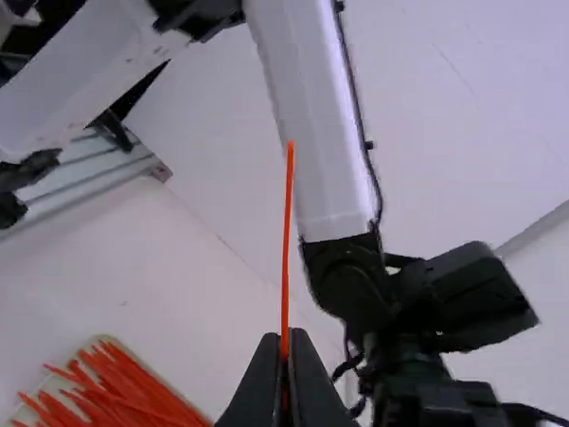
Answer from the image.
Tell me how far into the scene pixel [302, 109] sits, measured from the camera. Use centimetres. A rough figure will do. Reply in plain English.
Close to 25cm.
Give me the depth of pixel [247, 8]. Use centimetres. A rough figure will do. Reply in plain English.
Somewhere near 24cm.
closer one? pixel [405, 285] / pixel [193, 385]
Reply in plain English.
Pixel [405, 285], I think.
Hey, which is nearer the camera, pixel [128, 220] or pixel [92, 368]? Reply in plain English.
I'd say pixel [92, 368].
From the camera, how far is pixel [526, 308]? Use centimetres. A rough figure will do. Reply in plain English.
Roughly 25cm.
